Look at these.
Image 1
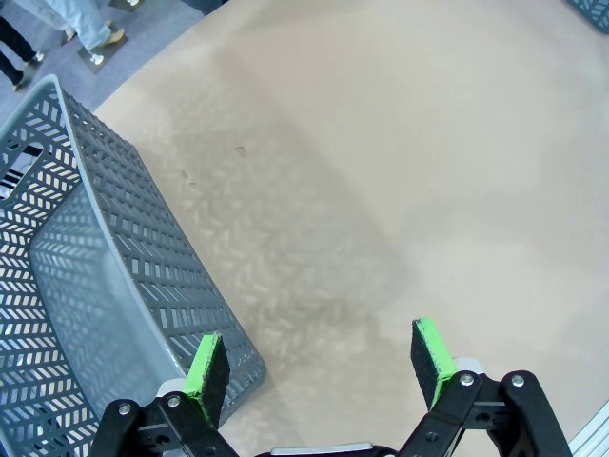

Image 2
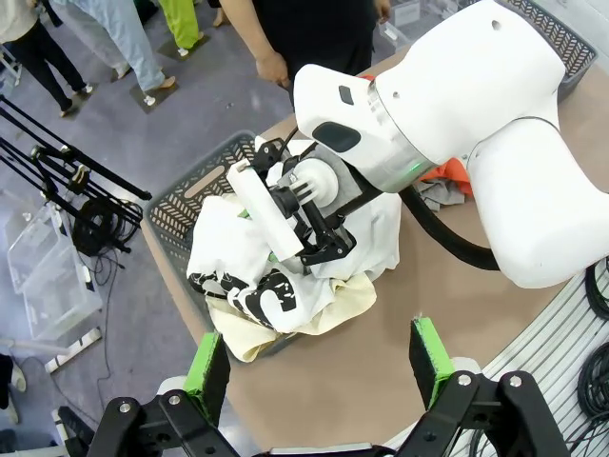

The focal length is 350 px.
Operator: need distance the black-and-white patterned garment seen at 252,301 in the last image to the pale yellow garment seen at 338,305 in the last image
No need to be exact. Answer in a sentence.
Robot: I'd say 102 mm.
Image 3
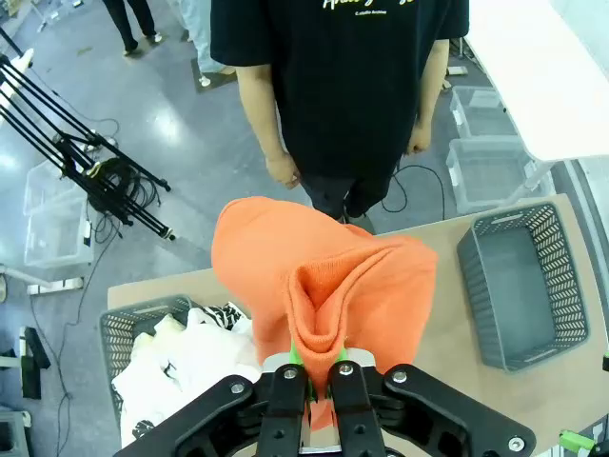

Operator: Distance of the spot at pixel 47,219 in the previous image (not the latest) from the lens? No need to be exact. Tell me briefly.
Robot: Around 1745 mm.
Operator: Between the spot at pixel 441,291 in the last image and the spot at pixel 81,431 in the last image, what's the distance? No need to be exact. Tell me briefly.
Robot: approx 2004 mm
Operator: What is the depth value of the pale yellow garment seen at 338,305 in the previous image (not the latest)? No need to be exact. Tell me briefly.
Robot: About 405 mm from the camera.
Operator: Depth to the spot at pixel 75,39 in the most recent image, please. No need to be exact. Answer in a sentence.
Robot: It's about 2603 mm away.
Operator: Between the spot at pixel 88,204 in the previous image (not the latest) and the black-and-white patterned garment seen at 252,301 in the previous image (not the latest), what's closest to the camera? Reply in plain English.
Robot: Closer: the black-and-white patterned garment seen at 252,301 in the previous image (not the latest)
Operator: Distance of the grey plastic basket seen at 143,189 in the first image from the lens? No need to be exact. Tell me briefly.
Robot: About 277 mm.
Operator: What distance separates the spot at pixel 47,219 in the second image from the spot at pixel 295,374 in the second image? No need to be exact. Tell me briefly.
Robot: Just about 2035 mm.
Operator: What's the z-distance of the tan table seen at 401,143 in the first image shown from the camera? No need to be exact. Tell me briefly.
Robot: Depth: 278 mm.
